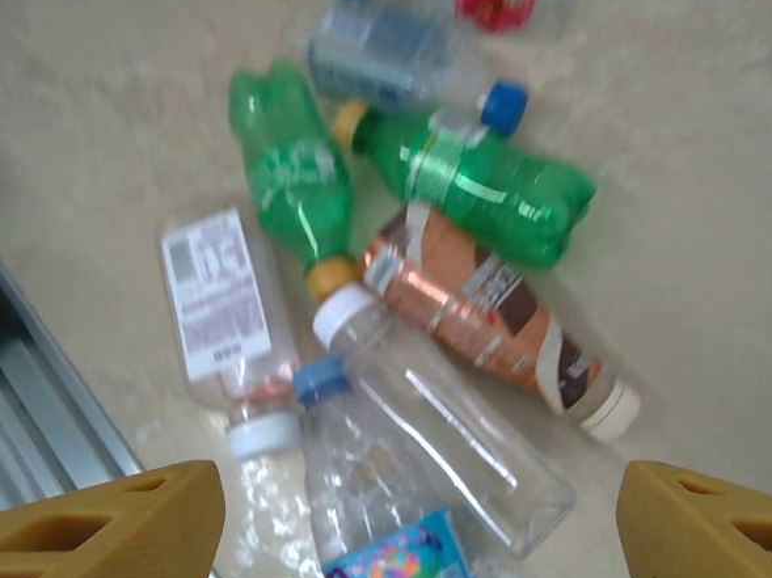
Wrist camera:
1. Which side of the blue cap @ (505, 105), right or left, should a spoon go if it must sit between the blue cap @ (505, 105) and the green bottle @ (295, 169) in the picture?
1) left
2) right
1
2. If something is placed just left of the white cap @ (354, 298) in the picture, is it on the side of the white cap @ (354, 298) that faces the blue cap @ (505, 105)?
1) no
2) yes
1
